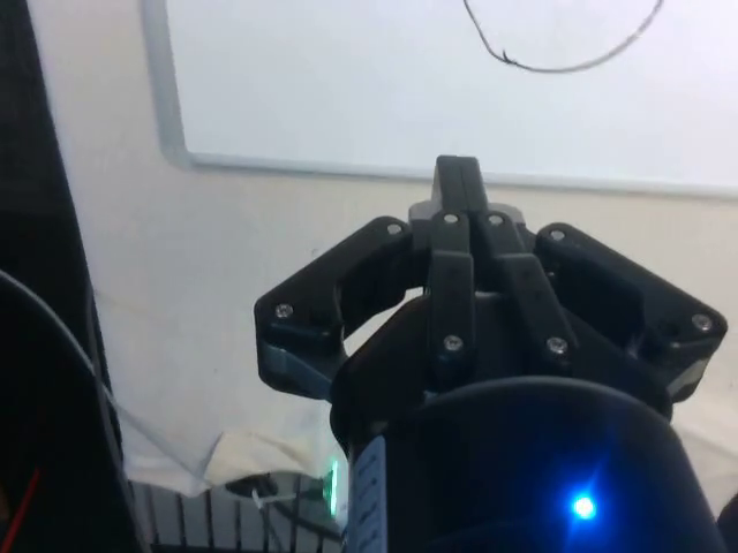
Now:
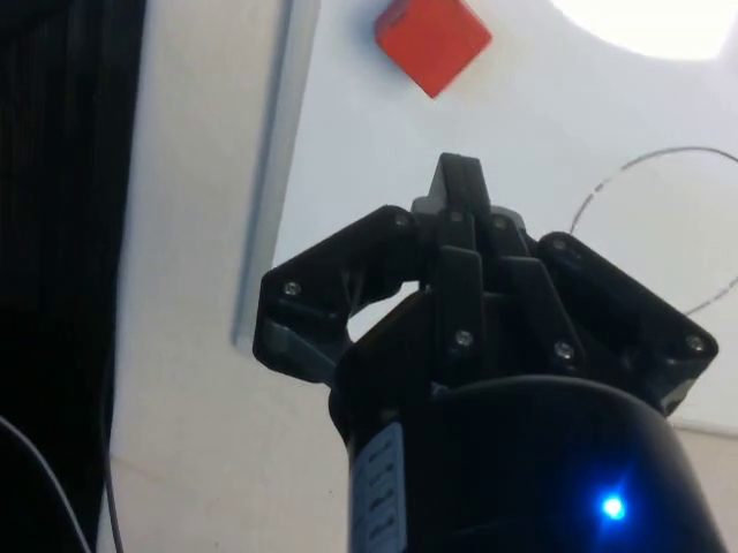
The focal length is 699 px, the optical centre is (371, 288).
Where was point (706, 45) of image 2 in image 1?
out of view
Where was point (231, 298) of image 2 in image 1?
[147, 127]
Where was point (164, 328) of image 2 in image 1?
[97, 167]
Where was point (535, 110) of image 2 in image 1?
out of view
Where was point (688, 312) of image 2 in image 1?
[605, 75]
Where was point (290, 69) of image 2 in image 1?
out of view
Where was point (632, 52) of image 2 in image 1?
out of view
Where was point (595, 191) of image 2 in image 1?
out of view
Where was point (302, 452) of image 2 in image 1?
[262, 283]
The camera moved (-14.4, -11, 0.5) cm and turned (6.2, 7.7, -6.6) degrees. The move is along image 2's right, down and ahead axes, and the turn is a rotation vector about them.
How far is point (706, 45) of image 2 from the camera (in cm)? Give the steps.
Match in image 1: out of view, so can't triangulate
Estimated depth ≈ 46.4 cm
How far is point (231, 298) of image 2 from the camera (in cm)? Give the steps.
Match in image 1: (147, 127)
Lens distortion: small
With the camera's turn undone = (147, 127) rotated by (-6.2, -7.7, 6.6) degrees = (61, 168)
Shift in x = 61 - 231 = -170 px
Pixels from centre = 61 - 371 = -310 px
Depth = (focal length · move right - pixels from centre · move ahead) / shift = (699 · (-14.4) - (-310) · 0.5) / (-170) = (-10065.6 - (-155)) / (-170) = -9910.6 / (-170) = 58.3 cm
